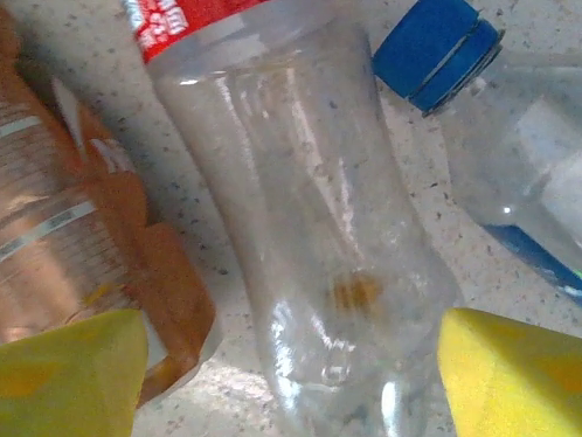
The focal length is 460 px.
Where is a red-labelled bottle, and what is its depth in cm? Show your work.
Location: (283, 168)
Edges: (203, 174), (382, 111)
Apparent size = sqrt((382 - 203)**2 + (174 - 111)**2) = 190 px
Physical size ~ 5.0 cm
Distance from the camera = focal length * physical size / apparent size = 460 * 5.0 / 190 = 12.1 cm
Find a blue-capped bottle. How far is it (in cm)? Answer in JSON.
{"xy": [563, 180], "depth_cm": 10.9}
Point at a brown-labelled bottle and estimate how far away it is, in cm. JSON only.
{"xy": [36, 214], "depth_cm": 11.9}
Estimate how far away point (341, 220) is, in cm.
11.6
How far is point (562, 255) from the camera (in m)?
0.11
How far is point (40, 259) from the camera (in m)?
0.12
